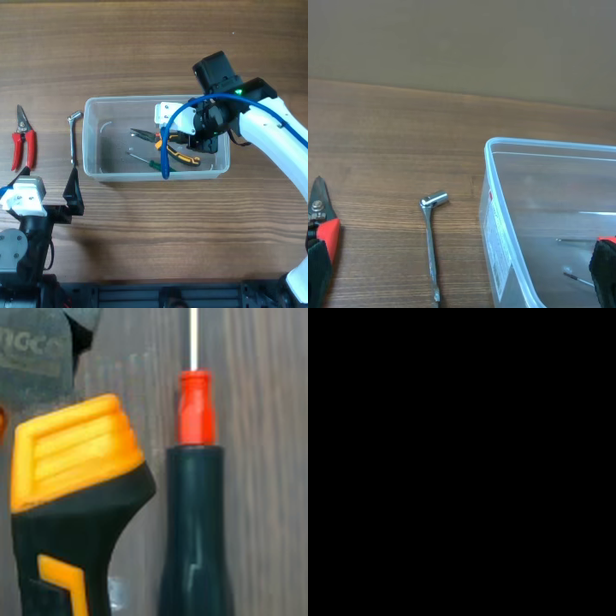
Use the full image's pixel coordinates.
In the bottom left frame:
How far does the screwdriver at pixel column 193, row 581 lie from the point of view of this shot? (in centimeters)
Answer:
18.2
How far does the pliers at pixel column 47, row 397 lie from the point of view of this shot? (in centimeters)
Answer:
8.3
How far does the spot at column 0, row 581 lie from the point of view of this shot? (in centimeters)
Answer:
19.2
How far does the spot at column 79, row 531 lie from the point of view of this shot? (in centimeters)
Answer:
7.9
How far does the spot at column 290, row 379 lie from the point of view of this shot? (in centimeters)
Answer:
20.7
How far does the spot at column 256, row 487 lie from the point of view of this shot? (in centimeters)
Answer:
20.5
